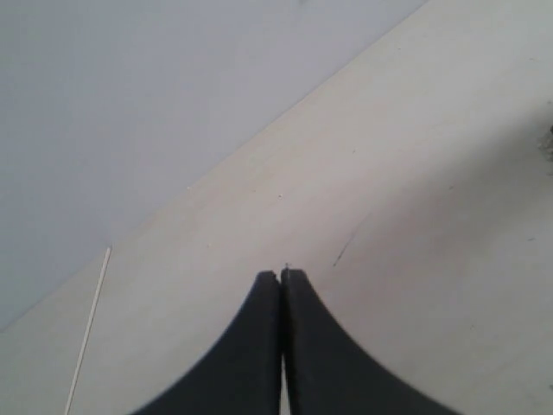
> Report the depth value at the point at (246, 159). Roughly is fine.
Approx. 25 inches
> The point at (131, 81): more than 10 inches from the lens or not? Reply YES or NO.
YES
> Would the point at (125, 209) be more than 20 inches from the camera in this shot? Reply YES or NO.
YES
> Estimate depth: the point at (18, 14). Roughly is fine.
Approx. 21 inches
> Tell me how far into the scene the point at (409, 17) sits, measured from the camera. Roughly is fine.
Approx. 25 inches
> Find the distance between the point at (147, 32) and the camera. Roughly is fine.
Approx. 23 inches
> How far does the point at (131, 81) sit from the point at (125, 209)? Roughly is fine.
Approx. 8 inches
